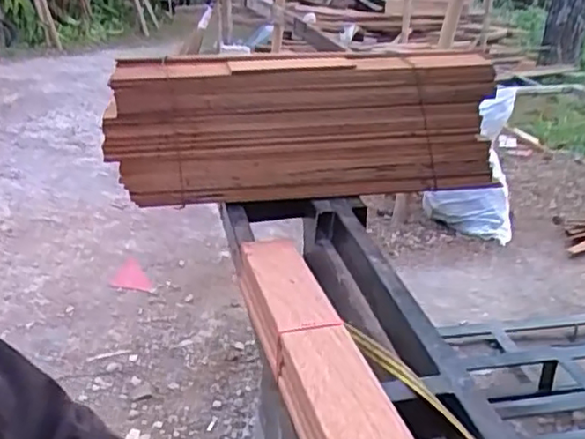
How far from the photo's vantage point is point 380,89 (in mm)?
1071

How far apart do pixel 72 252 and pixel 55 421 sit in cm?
218.7

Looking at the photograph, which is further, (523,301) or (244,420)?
(523,301)

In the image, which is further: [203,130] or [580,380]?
[580,380]

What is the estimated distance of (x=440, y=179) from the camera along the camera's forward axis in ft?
3.731

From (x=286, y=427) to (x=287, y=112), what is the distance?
0.711 meters

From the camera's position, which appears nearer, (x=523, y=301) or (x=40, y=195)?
(x=523, y=301)

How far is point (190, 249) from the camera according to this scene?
2.343m

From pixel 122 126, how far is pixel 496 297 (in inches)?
66.84

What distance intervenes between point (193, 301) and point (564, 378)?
1.077m

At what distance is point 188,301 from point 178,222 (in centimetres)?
56.4

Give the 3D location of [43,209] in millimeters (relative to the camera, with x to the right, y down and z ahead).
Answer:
(-1014, -41, 2637)

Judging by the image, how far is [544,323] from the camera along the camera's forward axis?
207.5cm

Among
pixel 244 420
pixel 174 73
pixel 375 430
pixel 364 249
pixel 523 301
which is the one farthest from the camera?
pixel 523 301

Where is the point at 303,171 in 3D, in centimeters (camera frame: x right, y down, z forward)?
(1.8, -7.9, 107.8)

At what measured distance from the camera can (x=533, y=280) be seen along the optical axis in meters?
2.436

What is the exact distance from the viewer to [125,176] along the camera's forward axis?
104.3cm

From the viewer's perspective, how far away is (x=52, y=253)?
2.333 m

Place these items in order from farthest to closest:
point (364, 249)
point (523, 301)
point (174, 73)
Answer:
1. point (523, 301)
2. point (174, 73)
3. point (364, 249)

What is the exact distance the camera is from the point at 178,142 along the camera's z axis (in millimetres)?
1009

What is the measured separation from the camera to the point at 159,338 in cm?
185.9

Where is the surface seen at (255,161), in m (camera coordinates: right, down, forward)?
(-0.060, -0.095, 1.065)

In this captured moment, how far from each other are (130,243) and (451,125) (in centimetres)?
159.7
